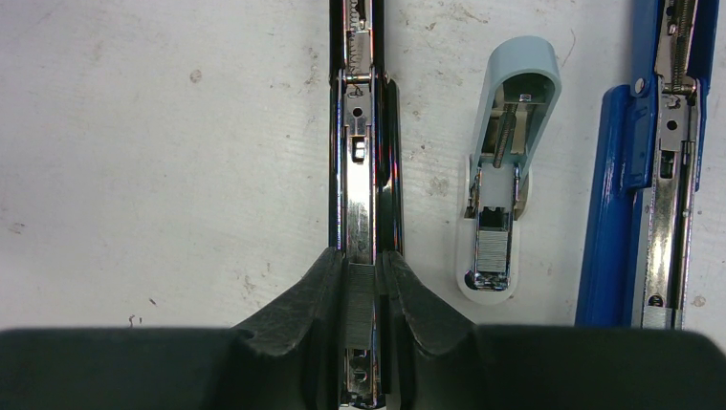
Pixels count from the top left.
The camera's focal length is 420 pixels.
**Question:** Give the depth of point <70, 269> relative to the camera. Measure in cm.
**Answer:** That's 21.9 centimetres.

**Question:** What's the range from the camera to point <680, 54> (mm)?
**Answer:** Roughly 160 millimetres from the viewpoint.

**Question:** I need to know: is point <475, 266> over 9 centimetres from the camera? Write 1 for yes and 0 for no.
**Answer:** 1

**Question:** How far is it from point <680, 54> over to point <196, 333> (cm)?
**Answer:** Around 20.1 centimetres.

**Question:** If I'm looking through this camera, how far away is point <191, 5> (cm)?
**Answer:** 21.5 centimetres.

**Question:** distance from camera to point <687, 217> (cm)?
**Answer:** 15.5 centimetres.

